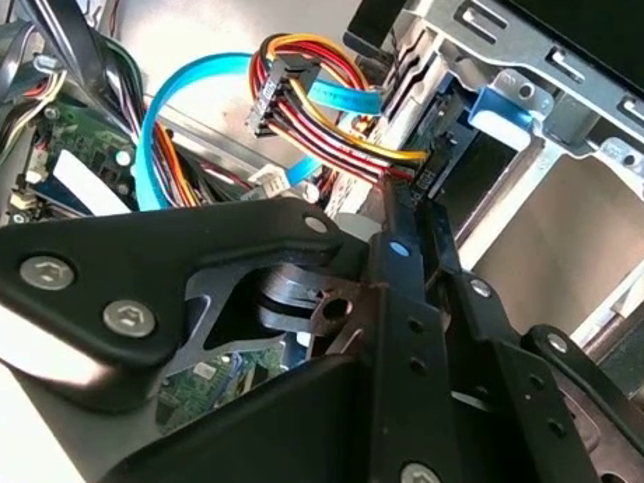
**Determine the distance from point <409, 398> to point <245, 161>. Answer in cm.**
It comes to 26.8 cm.

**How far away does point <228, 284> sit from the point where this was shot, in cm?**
Somewhere near 9.8 cm.

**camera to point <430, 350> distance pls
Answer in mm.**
Maybe 87 mm.

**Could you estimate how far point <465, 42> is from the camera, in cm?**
That's 12.7 cm.

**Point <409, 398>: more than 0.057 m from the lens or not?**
Yes

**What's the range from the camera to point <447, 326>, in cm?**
It's about 11.5 cm away.

